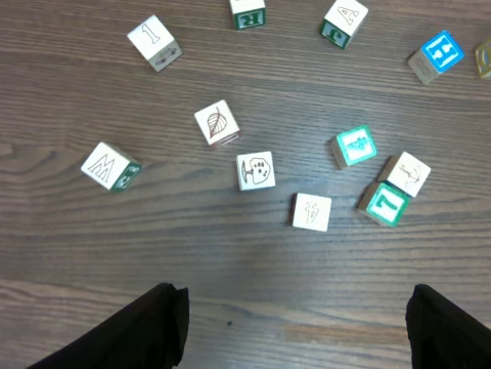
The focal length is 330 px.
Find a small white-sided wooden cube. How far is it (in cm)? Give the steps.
Pixel: (311, 205)
Endpoints: (295, 209), (328, 215)
Size in the image = √((328 - 295)² + (215 - 209)²) = 34 px
Real size ≈ 2.9 cm
Depth = focal length × real size / size in the image = 330 × 2.9 / 34 = 28.1 cm
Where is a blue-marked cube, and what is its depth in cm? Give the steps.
Pixel: (441, 54)
Endpoints: (425, 44), (445, 70)
Size in the image = √((445 - 425)² + (70 - 44)²) = 33 px
Real size ≈ 3.0 cm
Depth = focal length × real size / size in the image = 330 × 3.0 / 33 = 30.0 cm
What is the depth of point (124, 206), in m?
0.309
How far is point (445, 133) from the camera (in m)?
0.328
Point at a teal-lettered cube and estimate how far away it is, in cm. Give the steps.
Pixel: (384, 203)
Endpoints: (365, 192), (402, 215)
Size in the image = √((402 - 365)² + (215 - 192)²) = 44 px
Real size ≈ 3.7 cm
Depth = focal length × real size / size in the image = 330 × 3.7 / 44 = 27.8 cm
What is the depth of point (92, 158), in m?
0.281
